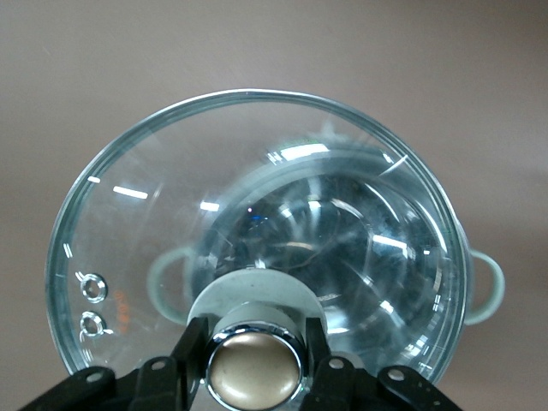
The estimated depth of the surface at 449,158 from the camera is 0.38 m.
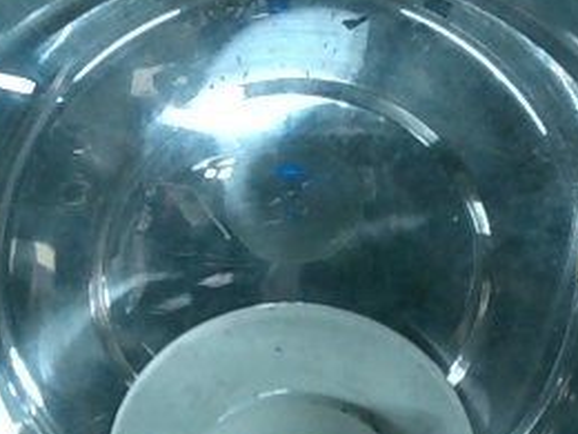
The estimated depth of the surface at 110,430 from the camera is 0.20 m.
